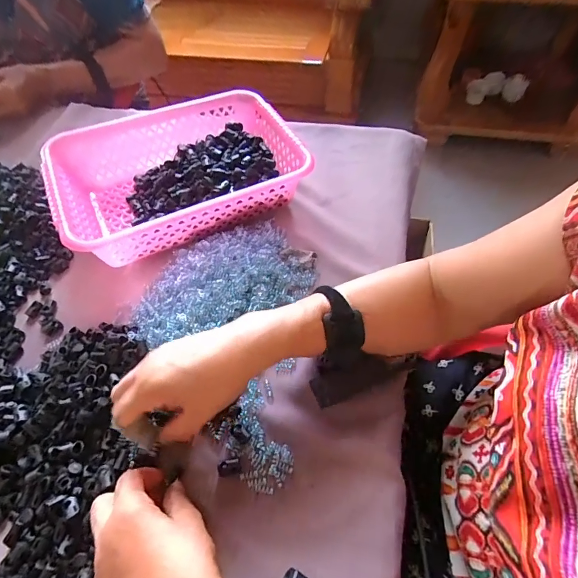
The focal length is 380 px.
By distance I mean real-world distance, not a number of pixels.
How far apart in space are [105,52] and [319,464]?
1068mm

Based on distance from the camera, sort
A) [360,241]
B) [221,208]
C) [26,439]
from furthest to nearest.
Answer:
[360,241], [221,208], [26,439]

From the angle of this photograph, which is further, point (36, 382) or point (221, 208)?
point (221, 208)

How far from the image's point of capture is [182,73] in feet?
4.326

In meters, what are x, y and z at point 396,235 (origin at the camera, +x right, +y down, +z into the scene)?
(0.148, -0.074, 0.527)

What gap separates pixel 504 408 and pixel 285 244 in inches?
12.06

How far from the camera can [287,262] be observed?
476 mm

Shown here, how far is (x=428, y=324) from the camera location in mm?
359

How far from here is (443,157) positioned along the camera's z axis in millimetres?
1409

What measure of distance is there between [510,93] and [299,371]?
4.716 ft

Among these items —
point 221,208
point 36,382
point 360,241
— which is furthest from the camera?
point 360,241

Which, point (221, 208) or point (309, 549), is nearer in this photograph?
point (309, 549)

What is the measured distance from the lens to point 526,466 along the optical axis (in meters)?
0.249

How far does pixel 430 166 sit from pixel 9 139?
49.93 inches

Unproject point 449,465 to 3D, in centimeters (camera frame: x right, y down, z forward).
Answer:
(15.9, 17.6, 37.9)

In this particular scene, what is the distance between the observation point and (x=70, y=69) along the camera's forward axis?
73.2cm

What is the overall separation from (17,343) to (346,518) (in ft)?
1.292

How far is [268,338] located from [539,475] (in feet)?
0.679

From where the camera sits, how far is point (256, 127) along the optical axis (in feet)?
1.919

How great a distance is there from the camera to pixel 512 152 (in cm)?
135.5

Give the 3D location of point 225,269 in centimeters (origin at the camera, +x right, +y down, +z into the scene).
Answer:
(-7.4, -2.3, 44.5)

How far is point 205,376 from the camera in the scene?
1.005 feet
